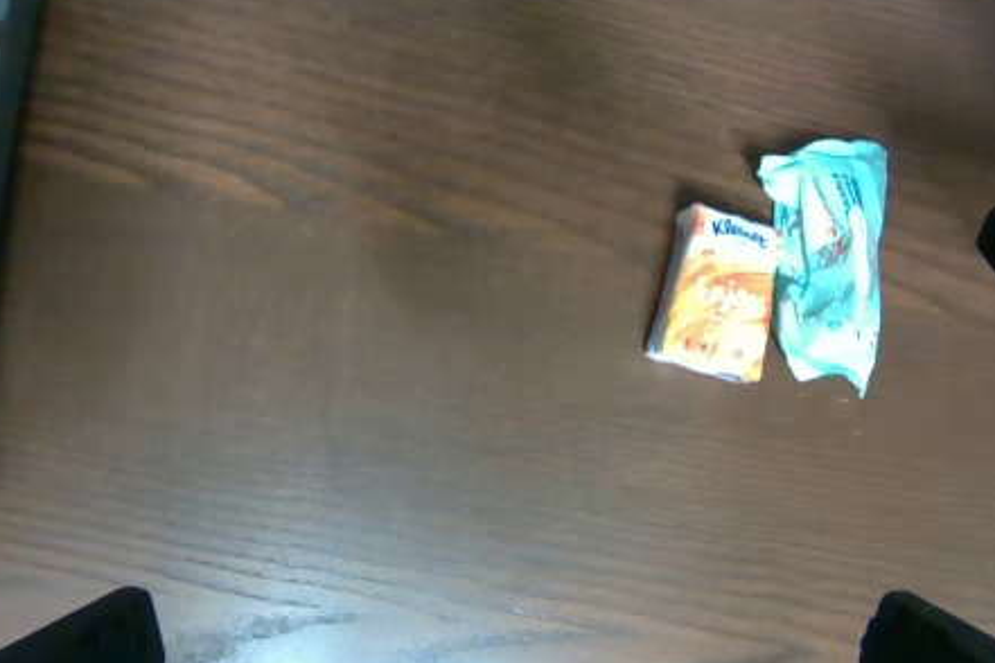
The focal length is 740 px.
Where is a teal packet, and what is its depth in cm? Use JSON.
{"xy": [824, 181], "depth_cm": 33.7}
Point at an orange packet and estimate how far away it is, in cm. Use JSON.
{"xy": [714, 314], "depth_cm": 33.3}
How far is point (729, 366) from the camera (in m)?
0.336
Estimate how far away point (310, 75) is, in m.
0.347
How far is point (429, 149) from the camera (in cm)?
35.2
